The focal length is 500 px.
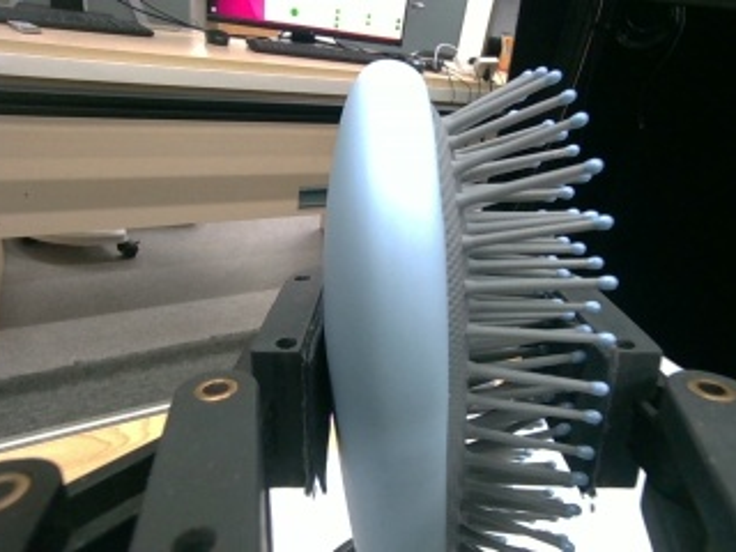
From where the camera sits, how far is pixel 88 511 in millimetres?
62

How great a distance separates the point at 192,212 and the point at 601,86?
1101 millimetres

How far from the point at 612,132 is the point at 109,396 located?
1.43 m

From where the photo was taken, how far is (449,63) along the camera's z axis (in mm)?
1647

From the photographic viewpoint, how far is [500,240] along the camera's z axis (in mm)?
89

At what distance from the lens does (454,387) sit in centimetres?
7.0

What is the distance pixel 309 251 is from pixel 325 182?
0.54 metres

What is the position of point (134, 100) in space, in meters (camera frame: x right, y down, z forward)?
(-0.383, -0.289, 0.827)

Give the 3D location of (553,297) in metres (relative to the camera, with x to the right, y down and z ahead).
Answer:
(0.033, 0.004, 0.087)

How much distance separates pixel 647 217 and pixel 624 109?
0.29 m

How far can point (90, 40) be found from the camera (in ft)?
3.63

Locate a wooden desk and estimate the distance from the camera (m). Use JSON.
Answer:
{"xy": [100, 148], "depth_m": 1.131}

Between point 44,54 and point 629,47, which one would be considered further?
point 629,47

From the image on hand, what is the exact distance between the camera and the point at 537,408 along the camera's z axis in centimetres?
7.9

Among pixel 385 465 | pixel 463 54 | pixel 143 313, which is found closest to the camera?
pixel 385 465

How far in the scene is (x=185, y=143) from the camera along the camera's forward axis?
1211 millimetres

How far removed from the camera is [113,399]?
1188 millimetres

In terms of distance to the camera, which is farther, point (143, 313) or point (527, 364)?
point (143, 313)
